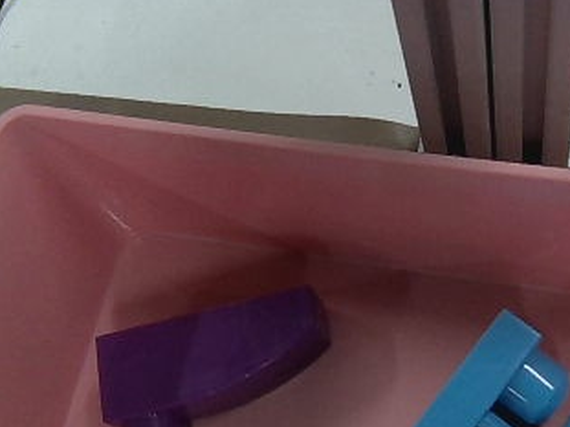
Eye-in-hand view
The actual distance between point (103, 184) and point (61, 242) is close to 3 centimetres.
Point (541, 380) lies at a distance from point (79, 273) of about 21 centimetres.
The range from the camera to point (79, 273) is 39 centimetres.
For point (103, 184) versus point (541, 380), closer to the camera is point (541, 380).
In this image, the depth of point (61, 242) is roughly 38 centimetres.
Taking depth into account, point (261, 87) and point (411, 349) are 26 centimetres apart.
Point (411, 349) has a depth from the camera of 36 centimetres.
